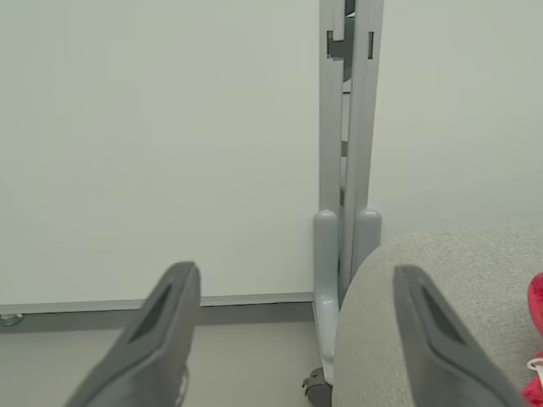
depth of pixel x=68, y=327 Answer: Around 89.9cm.
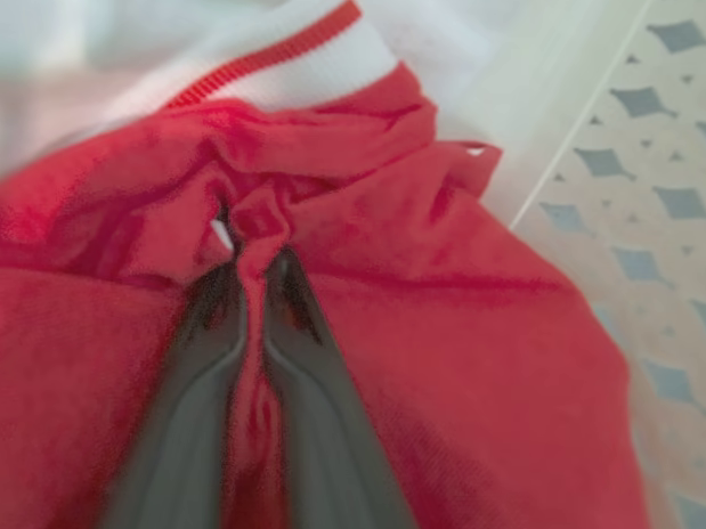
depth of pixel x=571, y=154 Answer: Around 13.8cm.
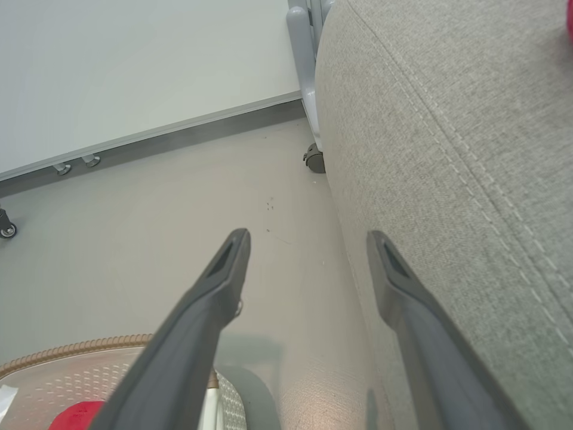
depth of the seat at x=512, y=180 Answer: Around 10.5cm.
